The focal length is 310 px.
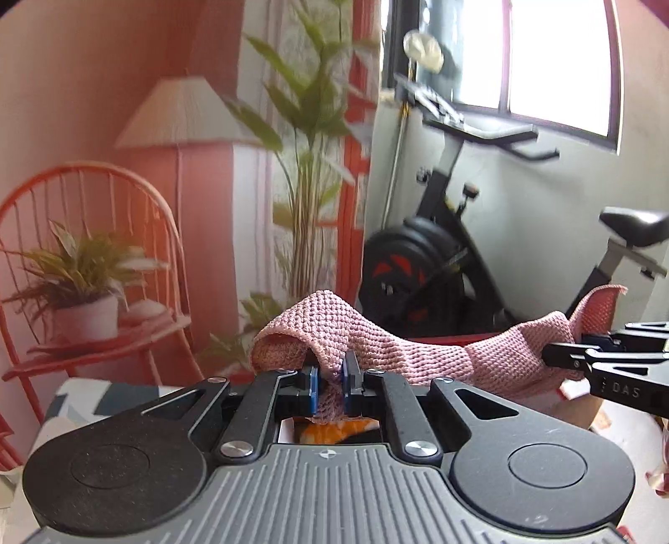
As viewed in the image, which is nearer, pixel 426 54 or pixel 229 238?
pixel 229 238

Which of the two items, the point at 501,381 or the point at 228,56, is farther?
the point at 228,56

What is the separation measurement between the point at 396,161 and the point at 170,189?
1054 mm

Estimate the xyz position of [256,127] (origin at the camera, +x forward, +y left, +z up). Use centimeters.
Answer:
(54.9, 14.5, 30.9)

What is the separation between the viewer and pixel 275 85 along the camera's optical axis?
53.1 centimetres

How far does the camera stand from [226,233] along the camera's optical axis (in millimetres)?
611

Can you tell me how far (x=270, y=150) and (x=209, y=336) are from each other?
0.434 meters

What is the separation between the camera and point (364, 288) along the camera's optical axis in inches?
49.85

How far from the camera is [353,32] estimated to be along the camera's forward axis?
0.571 m

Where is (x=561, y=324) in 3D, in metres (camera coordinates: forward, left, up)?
(0.200, -0.190, -0.034)

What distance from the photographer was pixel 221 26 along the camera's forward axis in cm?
40.0

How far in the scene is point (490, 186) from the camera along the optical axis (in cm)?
104.9

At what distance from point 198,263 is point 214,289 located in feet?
0.247

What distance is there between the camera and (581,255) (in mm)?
807

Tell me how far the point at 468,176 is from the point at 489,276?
46.9 cm

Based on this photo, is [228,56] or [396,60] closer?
[228,56]

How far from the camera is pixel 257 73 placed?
495 mm

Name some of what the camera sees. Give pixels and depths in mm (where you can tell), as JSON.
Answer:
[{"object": "pink knitted cloth", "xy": [401, 347]}, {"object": "exercise bike", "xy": [478, 261], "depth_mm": 891}, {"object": "potted plant", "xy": [83, 271], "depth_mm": 432}, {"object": "patterned table", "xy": [83, 398], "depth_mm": 338}, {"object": "lamp", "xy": [184, 113], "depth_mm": 446}]
